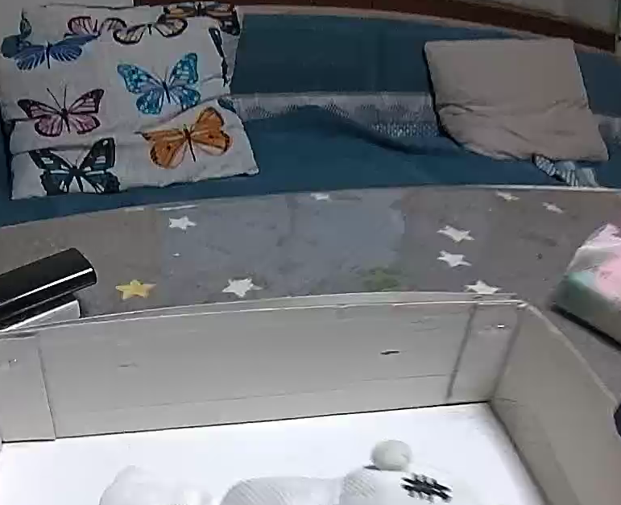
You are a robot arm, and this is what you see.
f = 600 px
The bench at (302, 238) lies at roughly 50 centimeters from the camera.
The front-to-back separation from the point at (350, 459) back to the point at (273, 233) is 22 centimeters.
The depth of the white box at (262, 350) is 28 centimeters.
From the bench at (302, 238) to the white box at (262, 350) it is 22 centimeters.
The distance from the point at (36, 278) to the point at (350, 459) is 23 centimeters.
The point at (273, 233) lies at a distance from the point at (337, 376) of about 22 centimeters.
